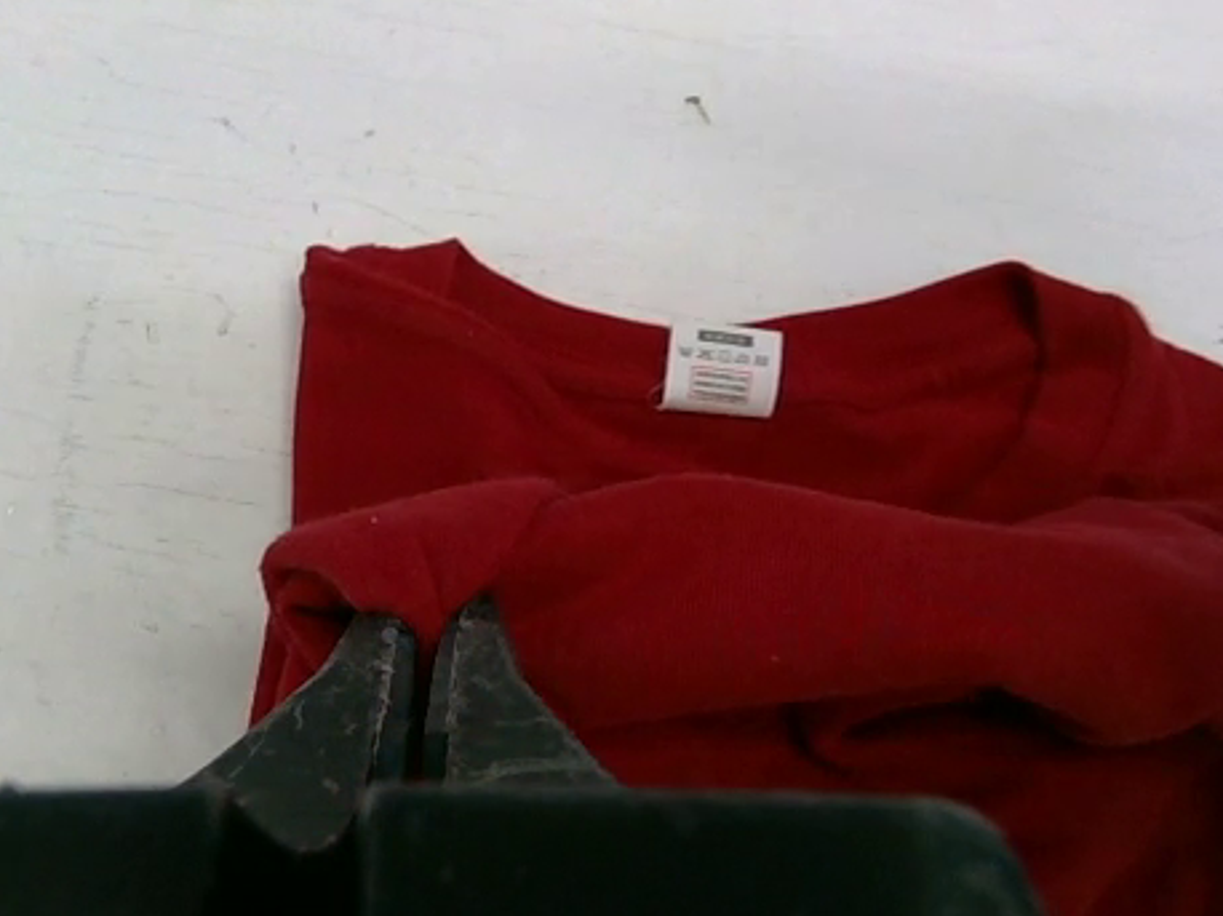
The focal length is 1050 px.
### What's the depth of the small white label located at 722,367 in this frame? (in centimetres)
Roughly 24.2 centimetres

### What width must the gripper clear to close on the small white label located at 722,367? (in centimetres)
Roughly 2.6 centimetres

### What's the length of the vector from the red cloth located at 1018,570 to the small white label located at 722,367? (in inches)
Roughly 3.5 inches

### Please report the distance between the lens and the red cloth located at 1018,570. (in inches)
Roughly 6.8 inches

